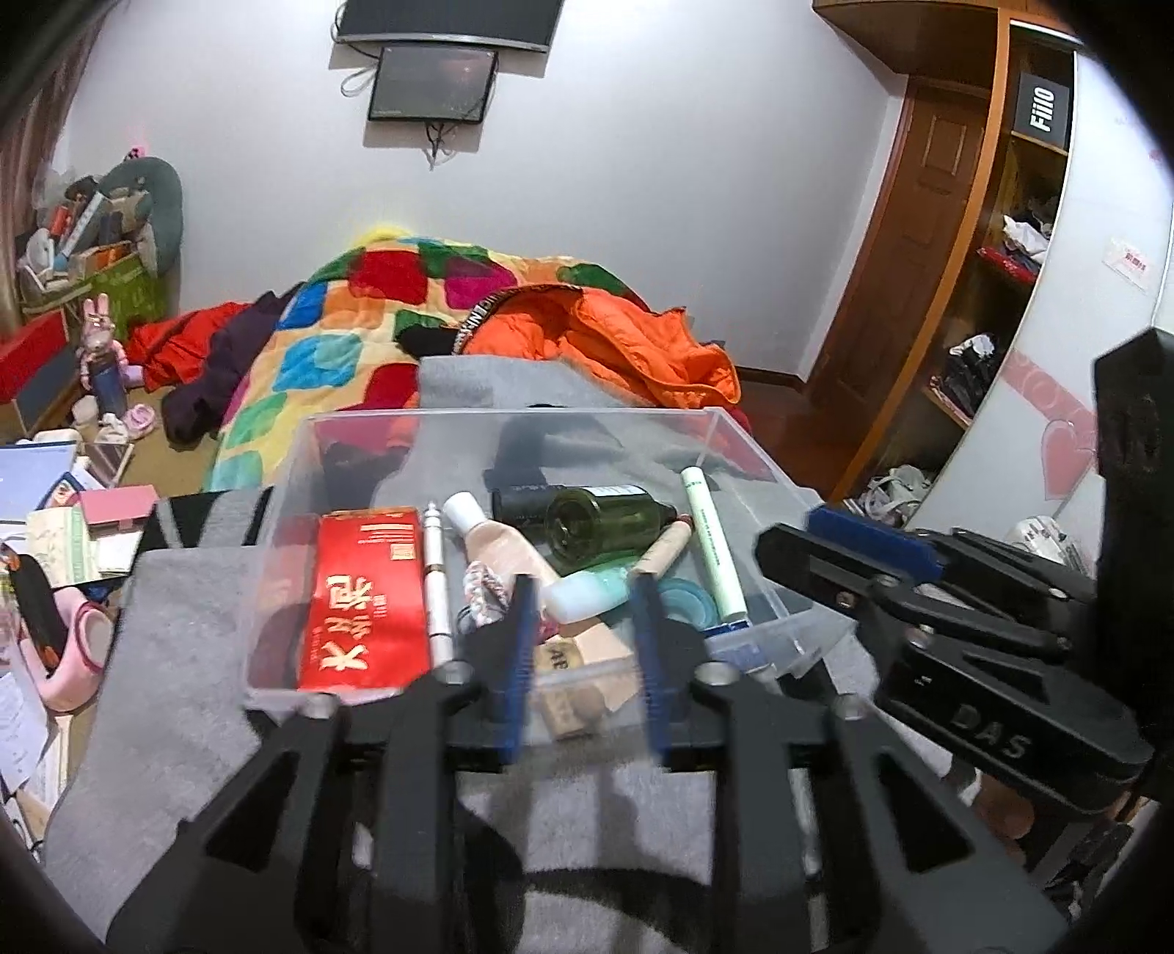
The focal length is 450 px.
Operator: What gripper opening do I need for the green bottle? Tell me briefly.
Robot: 3.7 centimeters or so.
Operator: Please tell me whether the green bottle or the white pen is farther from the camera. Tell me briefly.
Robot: That would be the green bottle.
